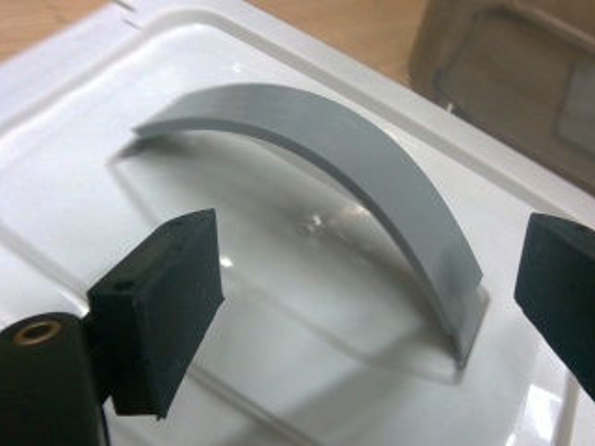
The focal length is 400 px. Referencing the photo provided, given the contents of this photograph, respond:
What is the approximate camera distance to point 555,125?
18.4cm

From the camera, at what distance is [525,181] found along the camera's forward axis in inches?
6.34

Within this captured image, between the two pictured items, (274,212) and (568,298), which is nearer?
(568,298)

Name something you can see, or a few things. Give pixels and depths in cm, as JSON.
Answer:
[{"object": "box", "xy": [581, 84], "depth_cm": 20.4}, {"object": "white lid", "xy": [51, 140], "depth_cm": 14.6}]

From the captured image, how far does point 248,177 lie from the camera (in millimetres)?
148

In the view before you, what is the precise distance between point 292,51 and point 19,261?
0.440 ft

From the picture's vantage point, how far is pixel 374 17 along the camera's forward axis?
0.677 ft

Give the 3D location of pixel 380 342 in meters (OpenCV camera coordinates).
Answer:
(0.026, 0.038, 0.124)

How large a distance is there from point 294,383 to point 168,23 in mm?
161

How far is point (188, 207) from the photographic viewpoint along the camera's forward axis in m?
0.140

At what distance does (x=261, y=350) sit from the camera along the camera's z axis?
0.121 metres

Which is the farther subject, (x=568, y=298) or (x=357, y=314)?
(x=357, y=314)

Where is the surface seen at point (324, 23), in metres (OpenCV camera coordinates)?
(0.014, -0.099, 0.198)

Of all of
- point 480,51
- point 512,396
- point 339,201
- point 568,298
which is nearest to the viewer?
point 568,298

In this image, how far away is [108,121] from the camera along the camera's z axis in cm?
15.2

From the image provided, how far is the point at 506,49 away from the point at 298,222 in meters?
0.163

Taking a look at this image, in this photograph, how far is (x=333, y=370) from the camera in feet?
0.395

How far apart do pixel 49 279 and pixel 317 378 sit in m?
0.084
